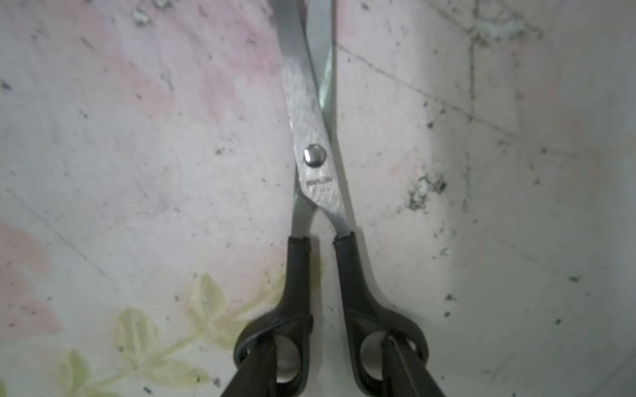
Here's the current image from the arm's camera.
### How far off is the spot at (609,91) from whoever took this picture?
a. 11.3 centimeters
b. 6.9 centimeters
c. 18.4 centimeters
b

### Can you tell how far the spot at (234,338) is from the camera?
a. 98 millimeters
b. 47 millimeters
a

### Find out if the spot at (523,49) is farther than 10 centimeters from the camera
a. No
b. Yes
a

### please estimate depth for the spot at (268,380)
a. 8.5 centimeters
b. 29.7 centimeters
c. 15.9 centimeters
a

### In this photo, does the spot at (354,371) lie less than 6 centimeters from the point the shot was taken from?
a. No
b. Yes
a

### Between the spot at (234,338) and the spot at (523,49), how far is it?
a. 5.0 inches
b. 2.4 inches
a

